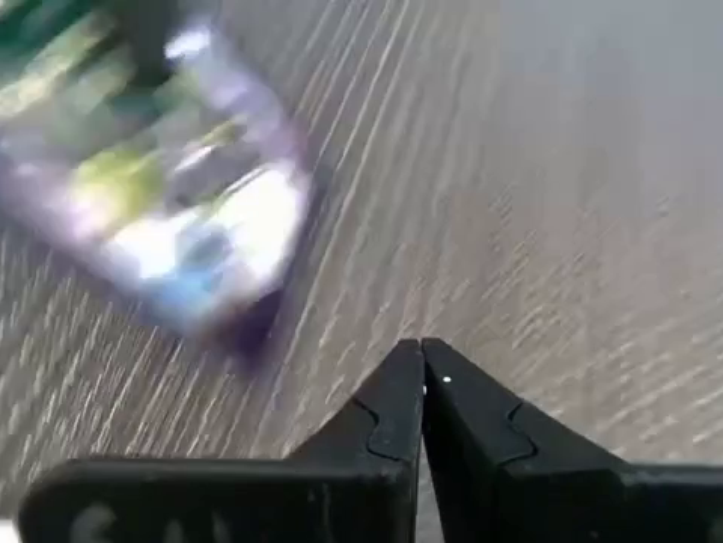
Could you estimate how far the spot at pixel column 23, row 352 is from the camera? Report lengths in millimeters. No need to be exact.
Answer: 122 millimetres
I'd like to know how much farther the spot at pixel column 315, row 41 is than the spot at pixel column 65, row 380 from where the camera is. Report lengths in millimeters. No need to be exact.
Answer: 78 millimetres
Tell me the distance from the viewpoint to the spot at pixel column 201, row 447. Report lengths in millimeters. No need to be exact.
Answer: 119 millimetres
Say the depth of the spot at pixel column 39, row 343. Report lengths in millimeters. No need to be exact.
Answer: 124 millimetres
